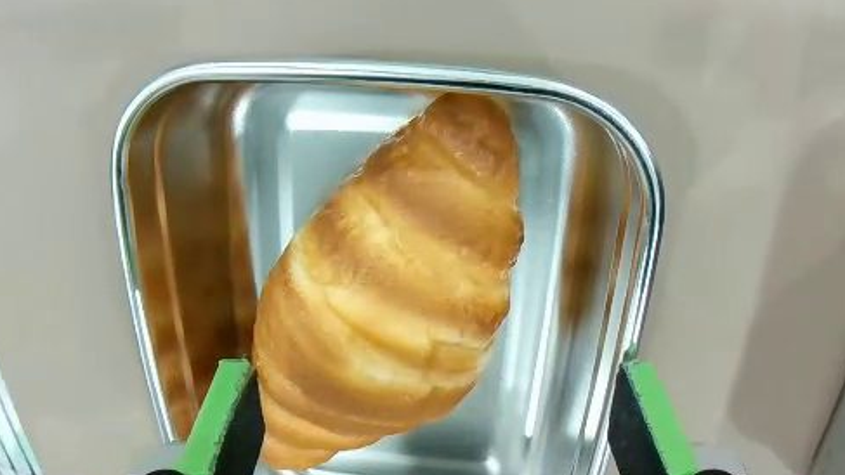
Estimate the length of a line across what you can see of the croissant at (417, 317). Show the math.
Physical size ≈ 6.2 cm
Edge pixels: (313, 216), (479, 376)
Size in pixels = √((479 - 313)² + (376 - 216)²) = 231 px
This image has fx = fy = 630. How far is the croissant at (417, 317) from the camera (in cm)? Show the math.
Distance from the camera = focal length × physical size / size in pixels = 630 × 6.2 / 231 = 16.9 cm
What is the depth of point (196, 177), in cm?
17.8
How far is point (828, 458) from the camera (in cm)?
20.1
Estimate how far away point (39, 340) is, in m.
0.235
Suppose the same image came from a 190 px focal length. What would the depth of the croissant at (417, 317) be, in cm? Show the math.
Distance from the camera = focal length × physical size / size in pixels = 190 × 6.2 / 231 = 5.1 cm
